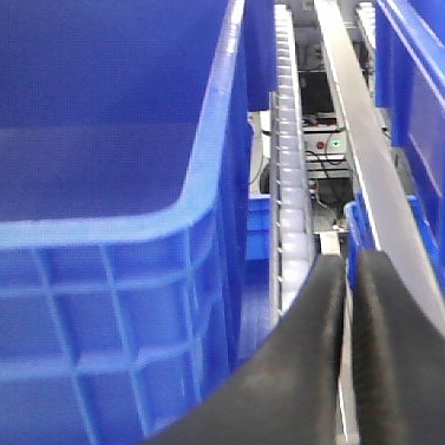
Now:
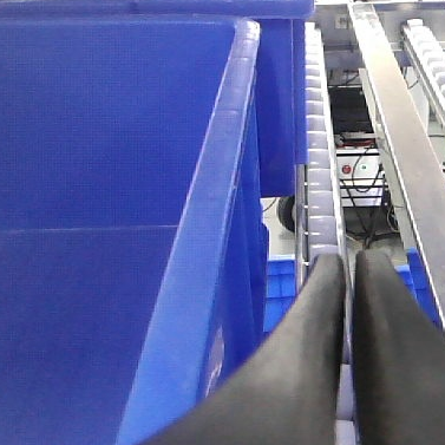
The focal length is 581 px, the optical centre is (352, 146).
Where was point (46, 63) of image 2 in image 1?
[111, 12]
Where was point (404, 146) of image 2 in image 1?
[343, 77]
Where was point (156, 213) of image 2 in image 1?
[177, 115]
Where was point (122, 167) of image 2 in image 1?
[155, 82]
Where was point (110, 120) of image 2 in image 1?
[149, 51]
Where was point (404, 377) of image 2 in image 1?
on the gripper
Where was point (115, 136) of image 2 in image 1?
[152, 61]
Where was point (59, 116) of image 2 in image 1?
[117, 47]
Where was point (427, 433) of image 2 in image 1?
on the gripper
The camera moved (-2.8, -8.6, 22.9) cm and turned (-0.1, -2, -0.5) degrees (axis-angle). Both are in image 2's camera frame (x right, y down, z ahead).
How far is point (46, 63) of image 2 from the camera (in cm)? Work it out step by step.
Same point in image 1: (111, 12)
Lens distortion: small
Corrected for the turn = (111, 12) rotated by (0.1, 2, 0.5) degrees = (136, 11)
Disparity in x = 136 - 46 = 90 px
Pixels from centre = 136 - 352 = -216 px
Depth = (focal length · move right - pixels from centre · move ahead) / disparity = (581 · (-2.8) - (-216) · 22.9) / 90 = (-1626.8 - (-4946.4)) / 90 = 3319.6 / 90 = 36.9 cm
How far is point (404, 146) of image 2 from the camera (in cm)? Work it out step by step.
Same point in image 1: (343, 77)
Lens distortion: small
Corrected for the turn = (343, 77) rotated by (0.1, 2, 0.5) degrees = (364, 76)
Disparity in y = 76 - 146 = -70 px
Pixels from centre = 76 - 146 = -70 px
Depth = (focal length · move down - pixels from centre · move ahead) / disparity = (581 · (-8.6) - (-70) · 22.9) / (-70) = (-4996.6 - (-1603)) / (-70) = -3393.6 / (-70) = 48.5 cm
